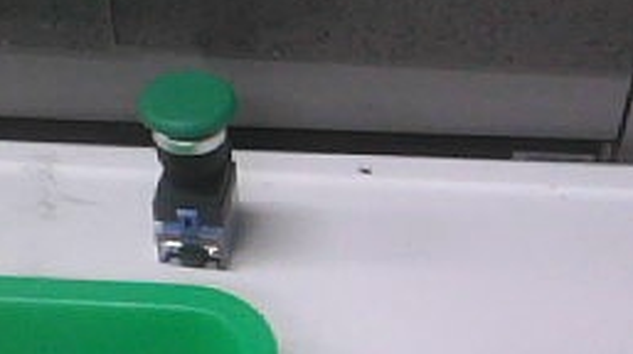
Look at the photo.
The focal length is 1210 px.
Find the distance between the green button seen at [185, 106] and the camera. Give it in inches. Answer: 18.3 in
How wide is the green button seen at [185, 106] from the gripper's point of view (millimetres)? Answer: 37 mm
